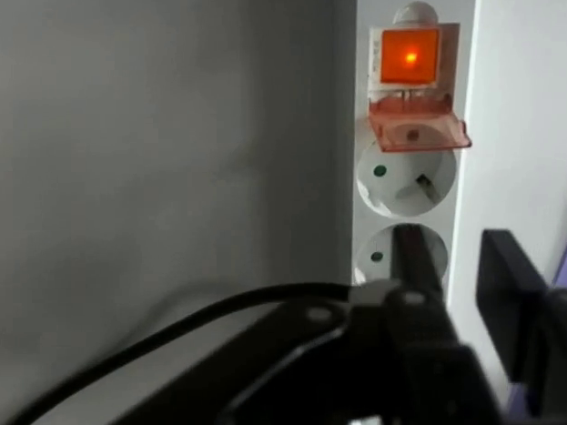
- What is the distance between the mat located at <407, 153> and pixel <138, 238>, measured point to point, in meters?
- I can't tell, because I don't see any mat.
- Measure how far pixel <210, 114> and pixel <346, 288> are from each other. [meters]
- 0.10 m
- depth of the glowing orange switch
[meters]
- 0.25 m
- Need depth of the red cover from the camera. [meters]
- 0.24 m
